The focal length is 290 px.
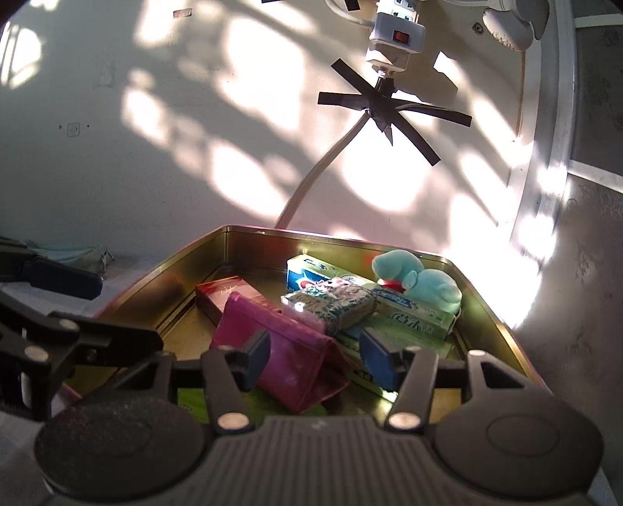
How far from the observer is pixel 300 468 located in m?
0.043

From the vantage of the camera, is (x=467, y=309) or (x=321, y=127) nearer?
(x=467, y=309)

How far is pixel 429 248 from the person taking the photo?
1.515 feet

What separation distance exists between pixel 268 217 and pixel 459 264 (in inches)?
13.30

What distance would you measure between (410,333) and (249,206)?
0.284m

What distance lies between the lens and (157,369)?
75 millimetres

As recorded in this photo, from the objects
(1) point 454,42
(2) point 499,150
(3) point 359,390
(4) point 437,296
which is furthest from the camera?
(2) point 499,150

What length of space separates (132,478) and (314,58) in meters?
0.436

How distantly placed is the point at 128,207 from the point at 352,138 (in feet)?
1.205

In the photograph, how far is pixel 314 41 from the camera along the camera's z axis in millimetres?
314

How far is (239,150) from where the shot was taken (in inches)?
14.80

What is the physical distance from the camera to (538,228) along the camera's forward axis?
38.8cm

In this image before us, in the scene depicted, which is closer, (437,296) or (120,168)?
(437,296)

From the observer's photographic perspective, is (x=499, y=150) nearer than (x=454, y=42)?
No

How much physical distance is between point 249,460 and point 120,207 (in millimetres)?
486

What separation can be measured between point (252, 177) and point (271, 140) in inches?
2.33

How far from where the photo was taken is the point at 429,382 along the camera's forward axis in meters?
0.072

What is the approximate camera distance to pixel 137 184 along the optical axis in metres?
0.380

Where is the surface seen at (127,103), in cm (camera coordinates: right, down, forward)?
(-29.3, -24.9, 32.1)

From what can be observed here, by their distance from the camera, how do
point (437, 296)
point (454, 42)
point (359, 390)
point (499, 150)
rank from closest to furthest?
point (359, 390), point (437, 296), point (454, 42), point (499, 150)

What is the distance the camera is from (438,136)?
383 mm

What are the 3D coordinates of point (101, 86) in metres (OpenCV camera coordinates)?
(-0.348, -0.287, 0.299)

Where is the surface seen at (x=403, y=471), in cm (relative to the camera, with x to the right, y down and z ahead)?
(1.5, 3.7, 4.1)
